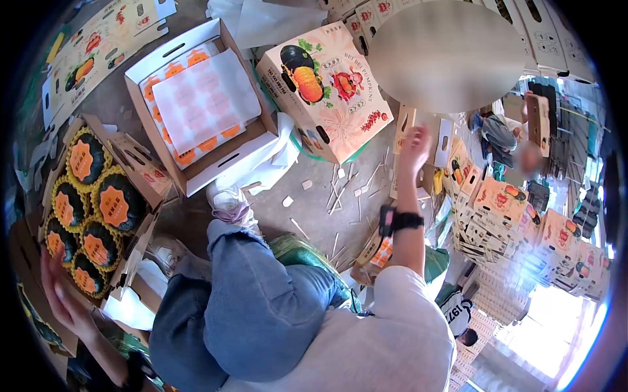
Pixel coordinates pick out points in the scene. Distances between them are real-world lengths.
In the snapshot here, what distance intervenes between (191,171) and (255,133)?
0.20m

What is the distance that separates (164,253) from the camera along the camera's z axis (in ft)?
1.47

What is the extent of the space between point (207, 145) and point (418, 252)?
0.54 meters

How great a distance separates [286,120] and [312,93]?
106 millimetres

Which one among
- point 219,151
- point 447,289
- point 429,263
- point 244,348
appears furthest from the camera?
point 447,289

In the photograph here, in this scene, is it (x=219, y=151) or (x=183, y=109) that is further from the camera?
(x=219, y=151)

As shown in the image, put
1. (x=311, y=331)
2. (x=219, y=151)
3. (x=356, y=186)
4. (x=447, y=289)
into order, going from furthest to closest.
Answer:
(x=447, y=289)
(x=356, y=186)
(x=219, y=151)
(x=311, y=331)

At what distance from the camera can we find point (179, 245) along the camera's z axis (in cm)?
48.6

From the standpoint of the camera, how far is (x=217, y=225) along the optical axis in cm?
36.9

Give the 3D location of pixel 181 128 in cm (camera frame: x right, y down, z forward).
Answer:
(-32.0, -17.9, 39.5)

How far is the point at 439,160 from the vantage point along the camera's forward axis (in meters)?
0.73

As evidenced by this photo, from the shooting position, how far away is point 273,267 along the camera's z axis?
27.0 cm

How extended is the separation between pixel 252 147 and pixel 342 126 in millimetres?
224

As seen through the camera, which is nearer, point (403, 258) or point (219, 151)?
point (403, 258)

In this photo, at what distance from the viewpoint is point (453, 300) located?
3.937ft

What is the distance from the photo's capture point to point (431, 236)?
1083 millimetres

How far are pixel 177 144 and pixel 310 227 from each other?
19.05 inches

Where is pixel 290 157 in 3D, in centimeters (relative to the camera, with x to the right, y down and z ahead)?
(-5.8, -12.2, 53.9)

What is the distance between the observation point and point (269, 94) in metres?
0.46

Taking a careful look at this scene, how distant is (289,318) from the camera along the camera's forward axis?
180 mm

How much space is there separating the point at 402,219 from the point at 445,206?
83.5cm

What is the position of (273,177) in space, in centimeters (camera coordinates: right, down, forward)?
(-10.7, -6.8, 55.3)

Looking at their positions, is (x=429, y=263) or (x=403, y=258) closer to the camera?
(x=403, y=258)
